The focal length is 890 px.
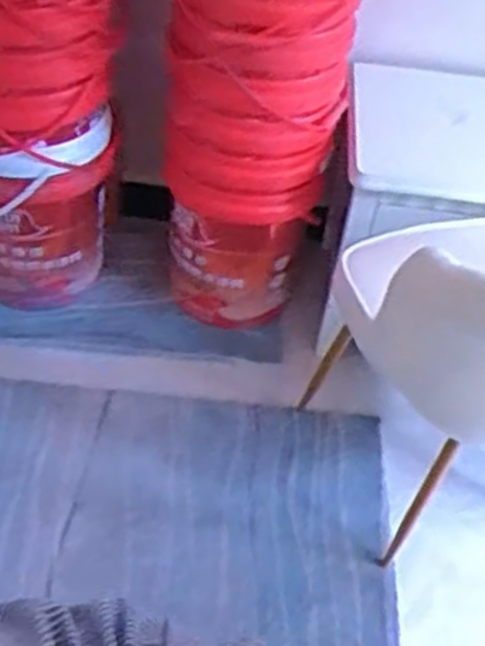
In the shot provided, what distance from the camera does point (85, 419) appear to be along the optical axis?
1668 mm

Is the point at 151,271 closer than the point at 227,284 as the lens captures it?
No

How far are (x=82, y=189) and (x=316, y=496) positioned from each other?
68.7 cm

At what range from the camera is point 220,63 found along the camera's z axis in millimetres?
1377

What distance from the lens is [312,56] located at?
4.540 ft

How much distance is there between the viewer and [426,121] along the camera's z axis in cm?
159.8

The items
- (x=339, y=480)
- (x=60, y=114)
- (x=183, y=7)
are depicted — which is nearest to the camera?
(x=183, y=7)

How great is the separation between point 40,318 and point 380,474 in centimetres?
72.9

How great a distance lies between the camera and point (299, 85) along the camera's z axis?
1420 mm

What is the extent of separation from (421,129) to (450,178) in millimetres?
102

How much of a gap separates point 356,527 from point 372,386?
0.894 feet

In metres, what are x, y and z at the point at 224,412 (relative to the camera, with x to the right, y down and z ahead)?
(-0.034, 0.170, 1.720)

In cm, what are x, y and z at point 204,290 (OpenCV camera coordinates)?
(-7.6, -6.6, 179.1)

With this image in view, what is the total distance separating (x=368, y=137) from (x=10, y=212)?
67.0 cm

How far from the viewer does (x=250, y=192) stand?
1581 mm

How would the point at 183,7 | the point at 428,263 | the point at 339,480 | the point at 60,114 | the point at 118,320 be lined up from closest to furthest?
1. the point at 428,263
2. the point at 183,7
3. the point at 60,114
4. the point at 339,480
5. the point at 118,320

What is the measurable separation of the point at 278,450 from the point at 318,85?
66.6cm

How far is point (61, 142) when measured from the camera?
4.960 feet

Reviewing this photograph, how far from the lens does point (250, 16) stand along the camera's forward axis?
51.81 inches

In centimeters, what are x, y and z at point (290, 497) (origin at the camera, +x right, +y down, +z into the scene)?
(8.3, 30.6, 159.5)

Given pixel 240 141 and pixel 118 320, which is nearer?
pixel 240 141

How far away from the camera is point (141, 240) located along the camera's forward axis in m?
1.976
